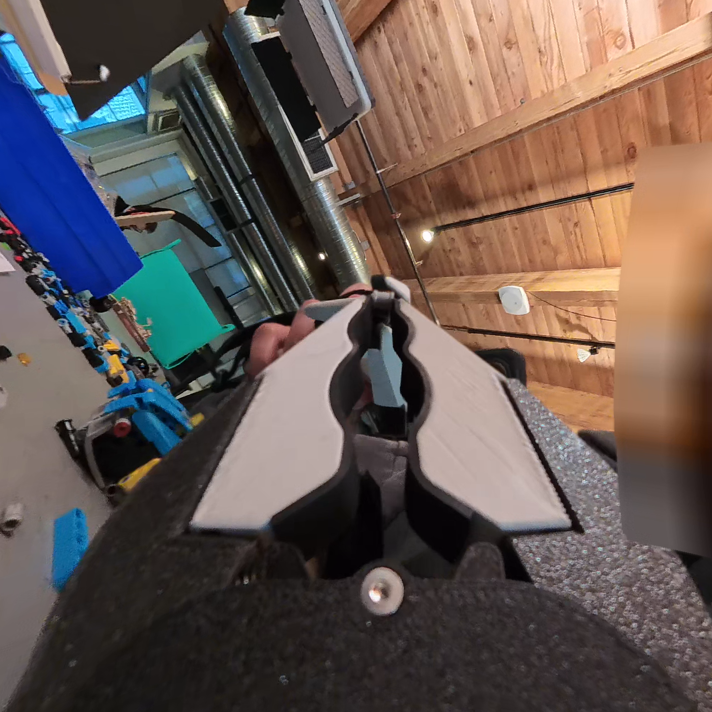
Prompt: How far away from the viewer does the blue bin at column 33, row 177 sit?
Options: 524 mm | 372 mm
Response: 524 mm

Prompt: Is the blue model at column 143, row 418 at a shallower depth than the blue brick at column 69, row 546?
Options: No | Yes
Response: No

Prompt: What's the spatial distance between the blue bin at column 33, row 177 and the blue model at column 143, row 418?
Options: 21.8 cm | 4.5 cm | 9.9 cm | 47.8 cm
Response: 47.8 cm

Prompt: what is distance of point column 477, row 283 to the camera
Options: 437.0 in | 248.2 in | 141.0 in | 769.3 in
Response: 141.0 in

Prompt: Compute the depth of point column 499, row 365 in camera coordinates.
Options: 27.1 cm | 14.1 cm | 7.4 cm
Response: 27.1 cm

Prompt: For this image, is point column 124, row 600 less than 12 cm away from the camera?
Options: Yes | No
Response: Yes

